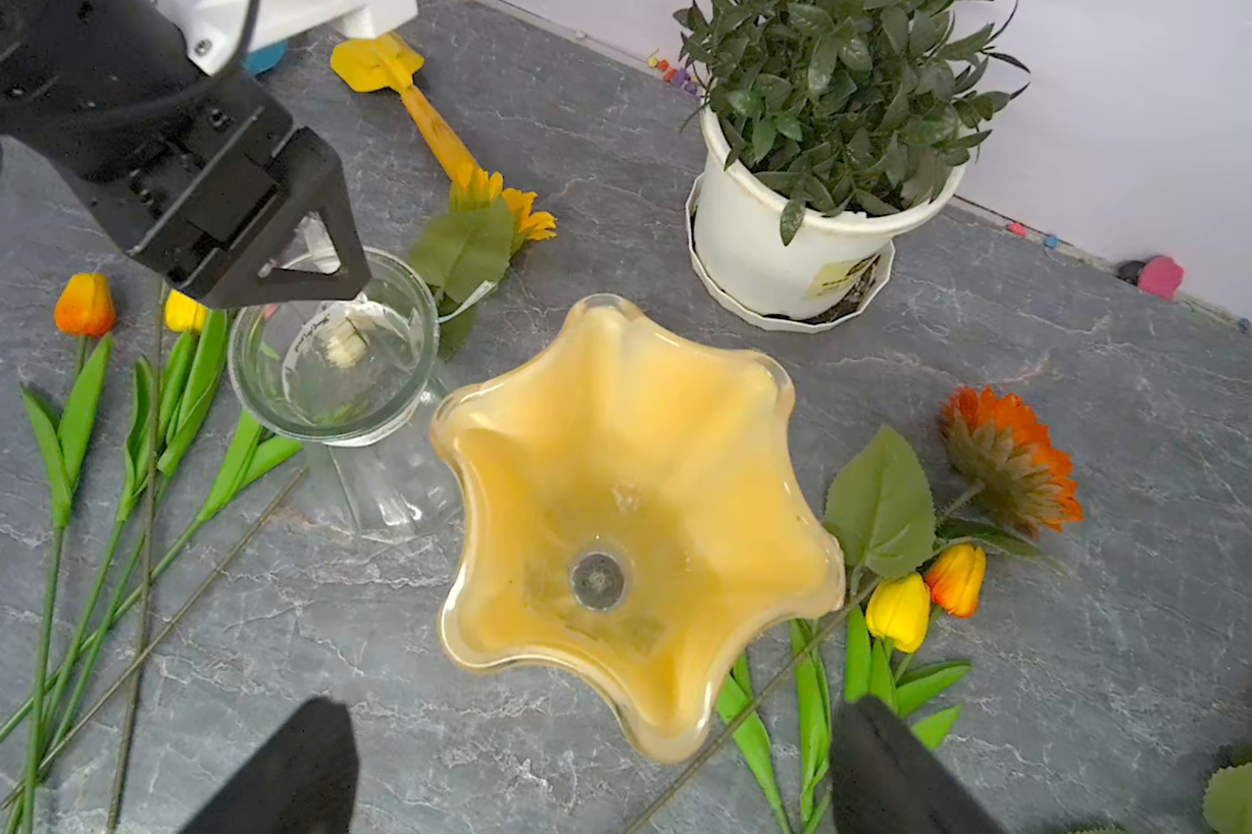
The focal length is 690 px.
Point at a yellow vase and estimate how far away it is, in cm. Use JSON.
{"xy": [728, 553], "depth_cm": 27.6}
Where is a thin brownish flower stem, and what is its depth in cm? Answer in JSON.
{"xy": [755, 710], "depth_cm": 40.7}
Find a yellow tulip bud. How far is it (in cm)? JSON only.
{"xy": [898, 608], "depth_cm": 42.2}
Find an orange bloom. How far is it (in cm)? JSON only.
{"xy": [1000, 451], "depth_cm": 43.8}
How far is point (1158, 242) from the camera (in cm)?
54.8
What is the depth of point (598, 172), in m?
0.587
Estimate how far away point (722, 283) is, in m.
0.519
